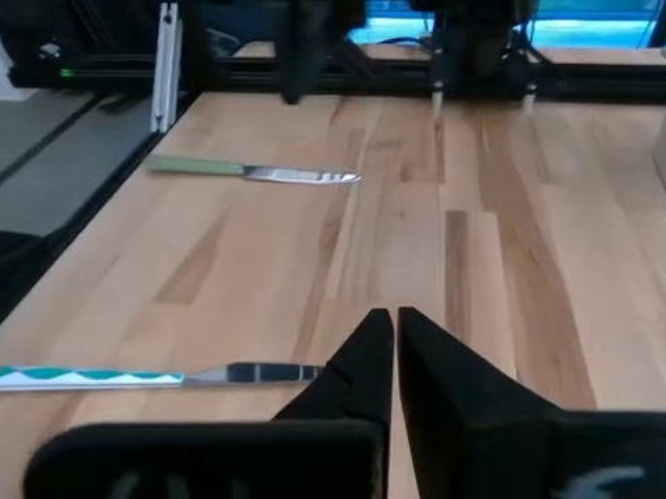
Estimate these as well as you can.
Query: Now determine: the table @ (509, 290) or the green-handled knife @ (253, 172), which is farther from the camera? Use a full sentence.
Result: Comparing the green-handled knife @ (253, 172) and the table @ (509, 290), the more distant object is the green-handled knife.
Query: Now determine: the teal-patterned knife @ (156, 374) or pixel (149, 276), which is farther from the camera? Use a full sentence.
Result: Comparing pixel (149, 276) and the teal-patterned knife @ (156, 374), the more distant object is pixel (149, 276).
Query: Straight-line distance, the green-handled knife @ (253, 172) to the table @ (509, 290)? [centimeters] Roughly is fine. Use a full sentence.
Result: The distance from the green-handled knife @ (253, 172) to the table @ (509, 290) is 27 cm.
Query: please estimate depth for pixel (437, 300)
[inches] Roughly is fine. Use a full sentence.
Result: From the viewpoint of this photo, pixel (437, 300) is 13 in away.
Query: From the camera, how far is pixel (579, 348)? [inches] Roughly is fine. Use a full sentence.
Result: The distance between the lens and pixel (579, 348) is 11 in.
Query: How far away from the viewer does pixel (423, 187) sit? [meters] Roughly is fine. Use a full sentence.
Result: The distance from the camera to pixel (423, 187) is 0.42 m.
